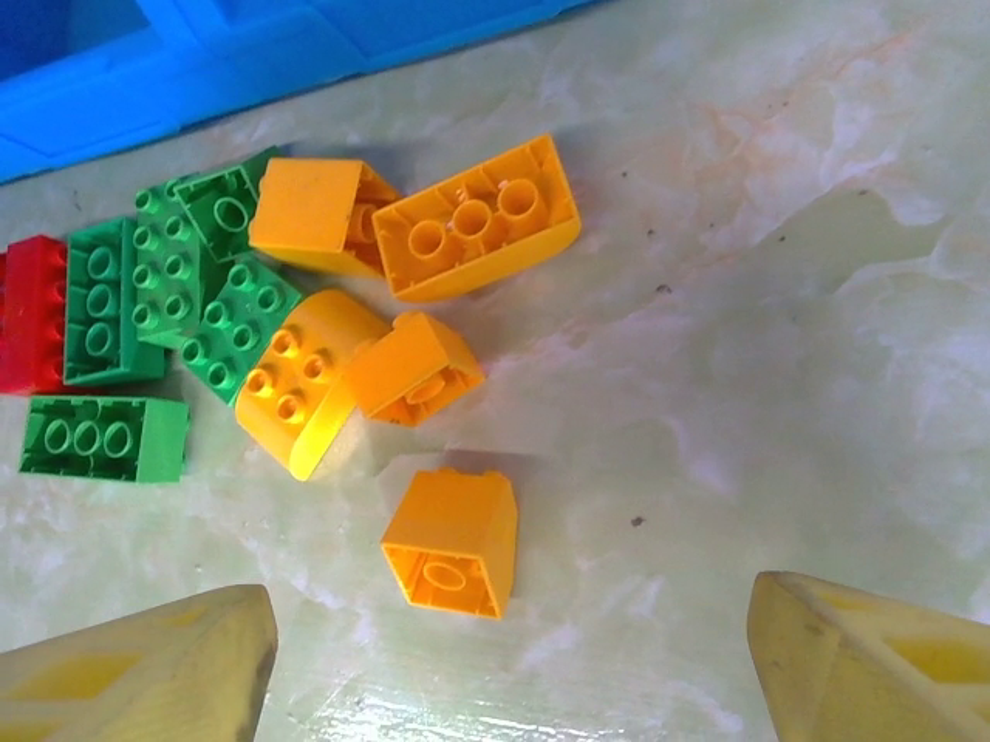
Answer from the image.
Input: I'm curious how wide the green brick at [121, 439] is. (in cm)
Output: 3.1
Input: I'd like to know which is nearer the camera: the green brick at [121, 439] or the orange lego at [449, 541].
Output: orange lego
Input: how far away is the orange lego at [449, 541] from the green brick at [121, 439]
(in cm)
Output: 14.7
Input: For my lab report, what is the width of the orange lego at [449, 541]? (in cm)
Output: 3.9
